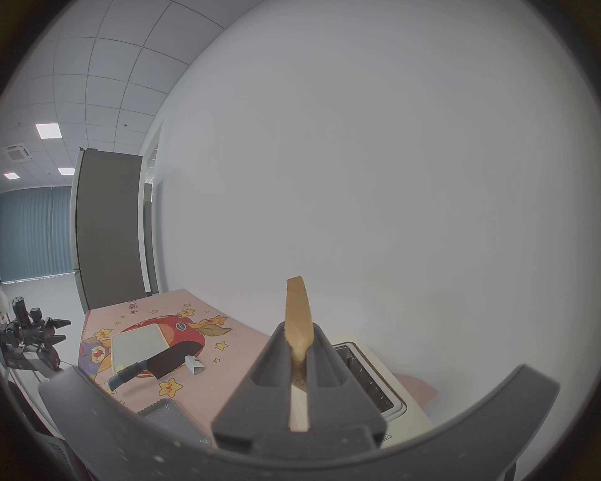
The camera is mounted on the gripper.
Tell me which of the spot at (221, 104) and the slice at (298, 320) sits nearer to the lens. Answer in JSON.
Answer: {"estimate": "slice at (298, 320)"}
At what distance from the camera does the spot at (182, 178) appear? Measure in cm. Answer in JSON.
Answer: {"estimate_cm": 78.5}
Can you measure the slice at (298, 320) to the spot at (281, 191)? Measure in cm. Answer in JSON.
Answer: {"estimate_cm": 39.5}
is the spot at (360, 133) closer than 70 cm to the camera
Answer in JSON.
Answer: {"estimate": true}
